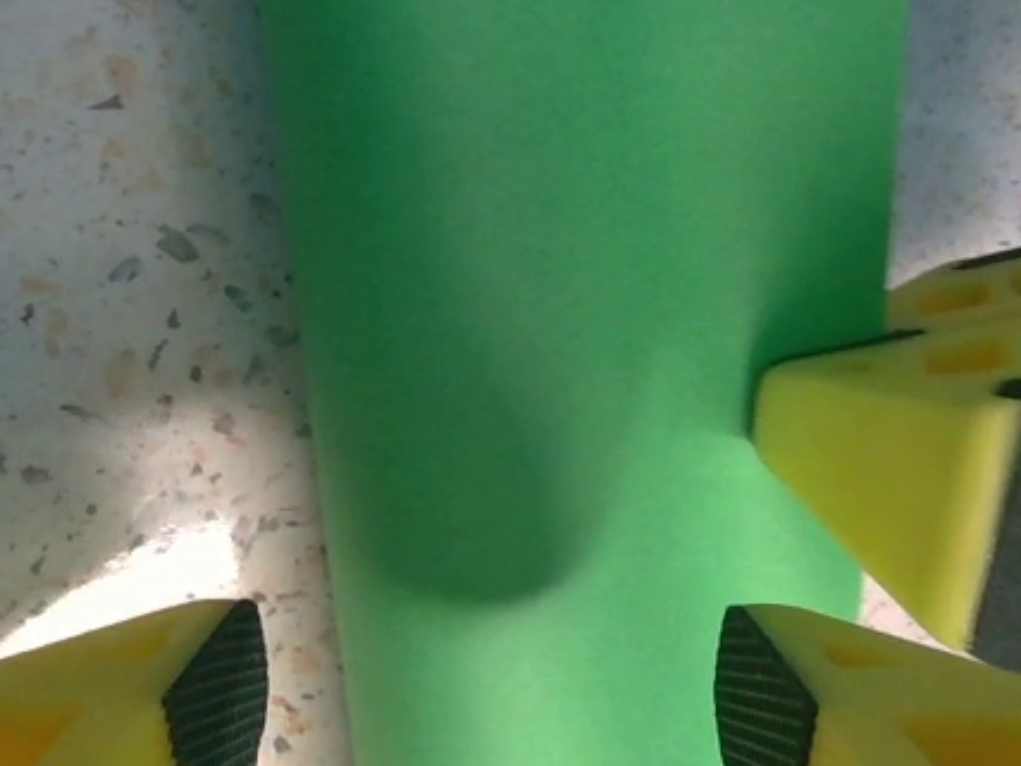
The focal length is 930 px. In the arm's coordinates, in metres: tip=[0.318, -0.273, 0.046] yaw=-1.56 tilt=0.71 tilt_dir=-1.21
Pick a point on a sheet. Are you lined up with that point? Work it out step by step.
Sheet: pixel (573, 213)
Spot straight below the gripper: (398, 578)
Error right in the picture ≈ 0.023 m
Error up in the picture ≈ 0.041 m
Picture right, in the arm's axes = (cos(yaw), sin(yaw)) = (cos(-1.56), sin(-1.56)) = (0.011, -1.000)
Picture up, in the arm's axes = (-sin(yaw), cos(yaw)) = (1.000, 0.011)
Move = error right * picture right + error up * picture up = 0.023 * (0.011, -1.000) + 0.041 * (1.000, 0.011) = (0.041, -0.023) m
New position = tip + move = (0.318, -0.273) + (0.041, -0.023) = (0.359, -0.296) m
Length of the move = sqrt(0.041^2 + (-0.023)^2) = 0.047 m
Lined up (within 0.02 m)? 0.047 >= 0.02, so no
